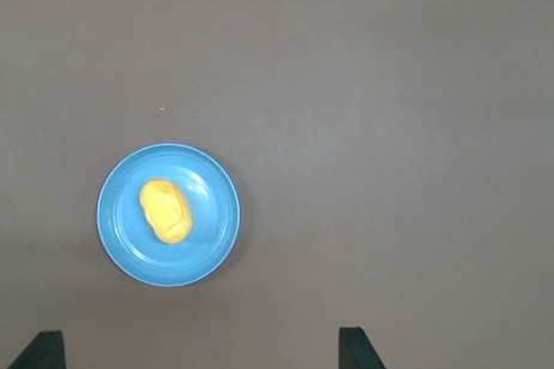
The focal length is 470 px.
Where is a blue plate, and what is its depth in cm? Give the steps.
Position in the image: (155, 262)
Endpoints: (98, 215), (239, 215)
Apparent size = 239 − 98 = 141 px
Real size ≈ 19.5 cm
Depth = focal length × real size / apparent size = 470 × 19.5 / 141 = 65.0 cm
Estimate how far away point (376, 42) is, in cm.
67.0
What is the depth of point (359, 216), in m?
0.661
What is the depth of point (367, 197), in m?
0.662
